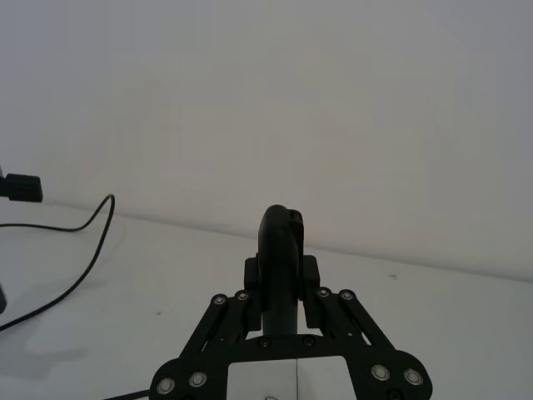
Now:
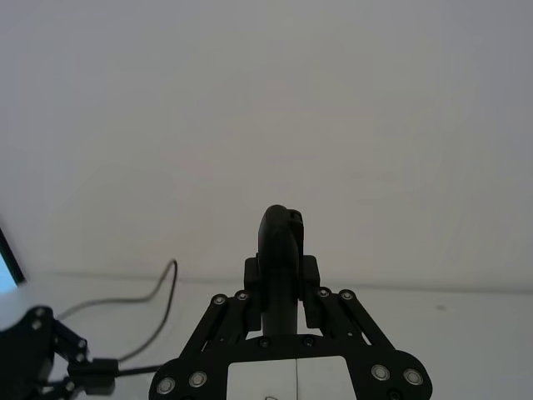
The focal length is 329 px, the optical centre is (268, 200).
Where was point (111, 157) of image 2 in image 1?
[51, 56]
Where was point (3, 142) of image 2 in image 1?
out of view
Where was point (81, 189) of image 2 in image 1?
[7, 90]
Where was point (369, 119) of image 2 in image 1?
[362, 69]
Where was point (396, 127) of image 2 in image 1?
[387, 84]
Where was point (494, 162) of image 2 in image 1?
[474, 139]
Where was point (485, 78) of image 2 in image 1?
[490, 48]
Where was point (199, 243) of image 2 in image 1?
[147, 178]
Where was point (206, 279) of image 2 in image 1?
[150, 218]
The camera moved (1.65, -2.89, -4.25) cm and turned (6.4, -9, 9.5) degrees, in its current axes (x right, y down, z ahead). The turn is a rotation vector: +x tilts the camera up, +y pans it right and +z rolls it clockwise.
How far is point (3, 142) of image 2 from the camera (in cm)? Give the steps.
Same point in image 1: out of view, so can't triangulate
Estimated depth ≈ 64.1 cm
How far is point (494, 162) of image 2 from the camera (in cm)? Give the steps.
Same point in image 1: (474, 139)
Lens distortion: small
Corrected for the turn = (474, 139) rotated by (-6.4, 9, -9.5) degrees = (537, 131)
Disparity in x = 537 - 494 = 43 px
Pixels from centre = 537 - 268 = 269 px
Depth = (focal length · move right - pixels from centre · move ahead) / disparity = (329 · 1.65 - 269 · (-4.25)) / 43 = (542.85 - (-1143.25)) / 43 = 1686.1 / 43 = 39.2 cm
